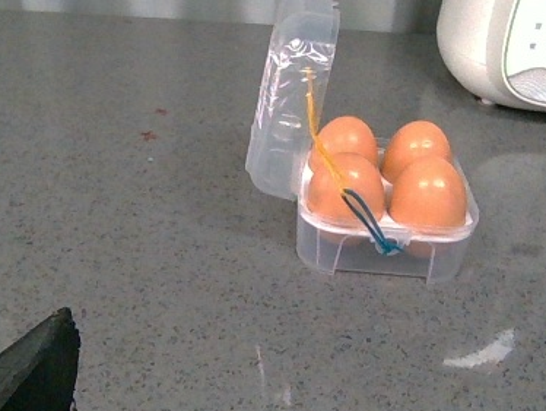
greater camera distance (the spot at pixel (92, 277), the spot at pixel (129, 171)):
the spot at pixel (129, 171)
camera distance difference the spot at pixel (6, 239) vs the spot at pixel (218, 389):
8.3 cm
camera-to-box at (381, 247) distance:
30.6 cm
